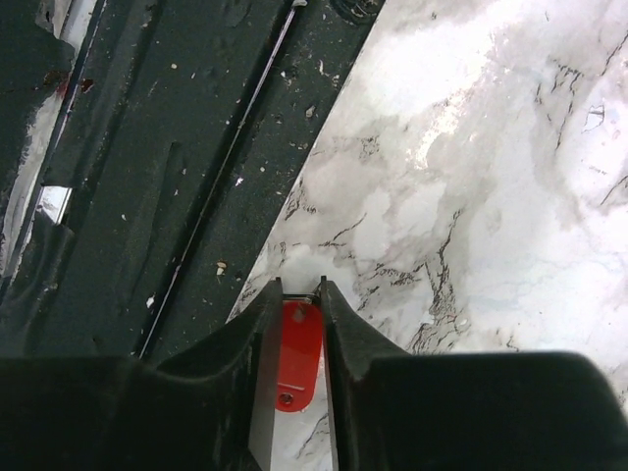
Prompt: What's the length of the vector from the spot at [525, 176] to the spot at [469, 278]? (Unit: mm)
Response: 43 mm

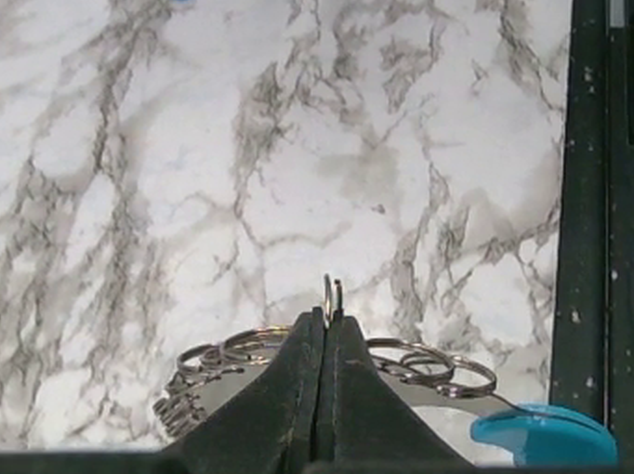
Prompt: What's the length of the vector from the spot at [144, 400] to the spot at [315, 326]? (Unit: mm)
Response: 286 mm

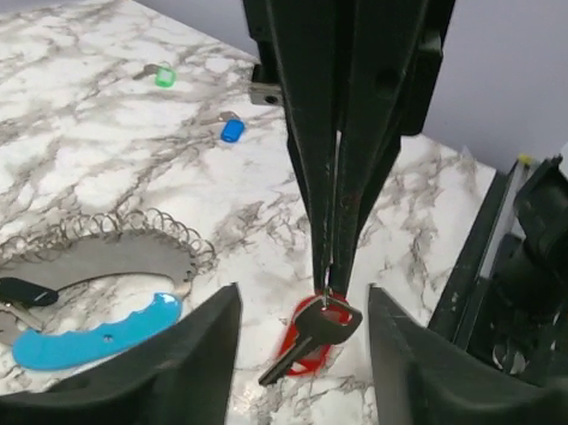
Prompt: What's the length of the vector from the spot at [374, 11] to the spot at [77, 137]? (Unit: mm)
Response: 465 mm

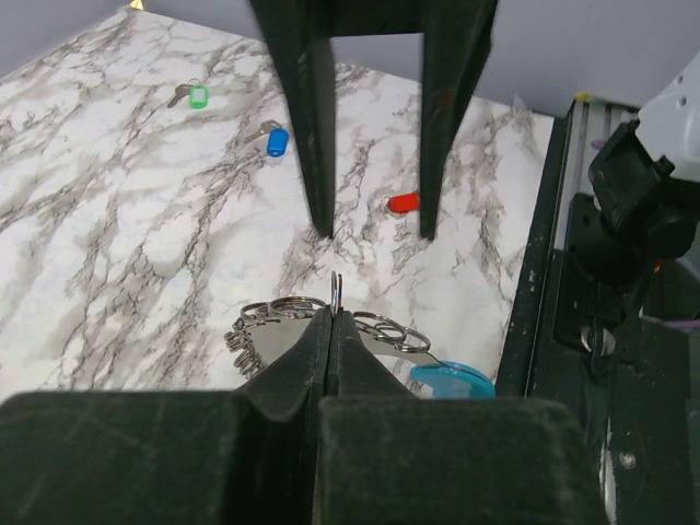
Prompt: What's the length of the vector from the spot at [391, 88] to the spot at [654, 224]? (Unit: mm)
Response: 400 mm

